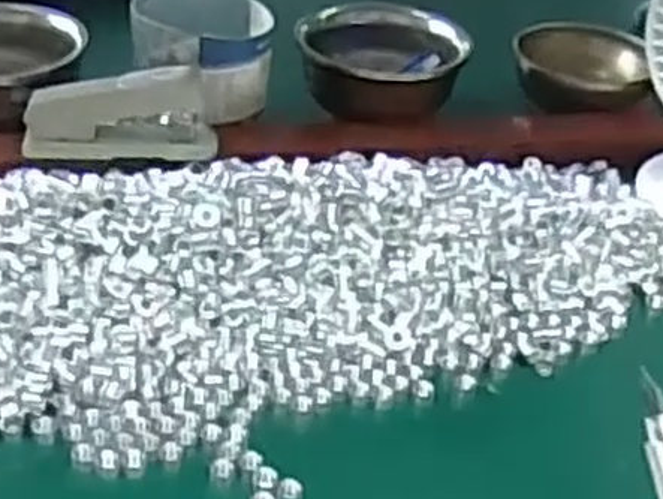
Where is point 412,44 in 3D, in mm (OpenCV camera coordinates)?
(61, -156, 814)

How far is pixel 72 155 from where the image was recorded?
2.266 ft

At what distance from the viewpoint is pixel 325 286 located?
0.595m

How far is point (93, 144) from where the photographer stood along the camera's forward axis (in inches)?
27.16

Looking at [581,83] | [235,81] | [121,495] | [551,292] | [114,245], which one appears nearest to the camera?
[121,495]

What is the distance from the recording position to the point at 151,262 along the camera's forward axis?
0.571 m

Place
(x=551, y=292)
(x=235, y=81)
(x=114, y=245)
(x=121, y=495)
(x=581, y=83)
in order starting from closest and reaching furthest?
(x=121, y=495) → (x=114, y=245) → (x=551, y=292) → (x=235, y=81) → (x=581, y=83)

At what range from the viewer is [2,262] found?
1.823 ft

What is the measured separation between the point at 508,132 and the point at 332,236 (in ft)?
0.879

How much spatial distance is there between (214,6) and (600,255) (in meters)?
0.342

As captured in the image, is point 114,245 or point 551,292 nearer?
point 114,245

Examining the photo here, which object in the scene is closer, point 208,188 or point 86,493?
point 86,493

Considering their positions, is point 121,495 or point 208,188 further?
point 208,188

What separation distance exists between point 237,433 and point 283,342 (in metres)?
0.069

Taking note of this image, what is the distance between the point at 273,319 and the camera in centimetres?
57.8

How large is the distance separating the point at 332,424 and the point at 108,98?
0.912 ft

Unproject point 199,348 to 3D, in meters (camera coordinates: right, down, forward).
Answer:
(-0.070, 0.052, 0.556)

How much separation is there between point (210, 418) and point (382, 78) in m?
0.341

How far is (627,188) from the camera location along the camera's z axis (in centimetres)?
73.3

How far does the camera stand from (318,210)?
0.622 m

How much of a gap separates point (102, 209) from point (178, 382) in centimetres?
11.2

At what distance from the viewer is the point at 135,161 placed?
2.282ft

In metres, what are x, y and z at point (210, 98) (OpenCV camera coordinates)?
(-0.084, -0.104, 0.726)
